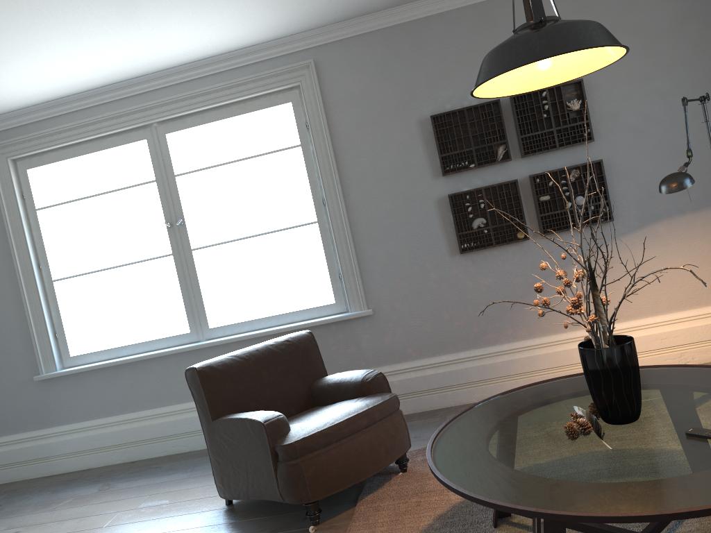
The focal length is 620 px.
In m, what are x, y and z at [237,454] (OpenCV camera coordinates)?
(-0.59, 0.96, 3.07)

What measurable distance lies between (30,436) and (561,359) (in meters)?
4.01

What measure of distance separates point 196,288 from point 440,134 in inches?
82.3

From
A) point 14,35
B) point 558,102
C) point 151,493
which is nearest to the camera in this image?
point 14,35

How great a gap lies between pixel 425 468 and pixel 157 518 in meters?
1.51

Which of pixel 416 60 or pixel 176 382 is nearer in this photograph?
pixel 416 60

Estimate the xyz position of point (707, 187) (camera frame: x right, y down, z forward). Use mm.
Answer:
(2281, -490, 3994)

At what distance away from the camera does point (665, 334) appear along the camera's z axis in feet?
13.3

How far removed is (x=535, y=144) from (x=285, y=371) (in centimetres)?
219

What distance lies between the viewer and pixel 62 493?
4227mm

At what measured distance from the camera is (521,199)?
4.16 meters

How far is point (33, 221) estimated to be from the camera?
4.71 meters

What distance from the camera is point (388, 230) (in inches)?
169

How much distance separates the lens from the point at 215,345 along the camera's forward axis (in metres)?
4.46

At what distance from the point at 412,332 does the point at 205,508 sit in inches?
69.6

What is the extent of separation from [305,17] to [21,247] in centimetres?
275

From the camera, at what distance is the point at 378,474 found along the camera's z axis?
3307 millimetres

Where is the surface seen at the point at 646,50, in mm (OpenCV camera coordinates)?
(1884, -1377, 3993)

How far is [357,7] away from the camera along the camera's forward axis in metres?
3.99

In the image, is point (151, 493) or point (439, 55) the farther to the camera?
point (439, 55)

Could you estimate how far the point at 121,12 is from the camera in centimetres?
332

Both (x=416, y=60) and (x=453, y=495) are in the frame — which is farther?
(x=416, y=60)

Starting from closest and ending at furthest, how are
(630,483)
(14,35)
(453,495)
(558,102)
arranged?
1. (630,483)
2. (453,495)
3. (14,35)
4. (558,102)
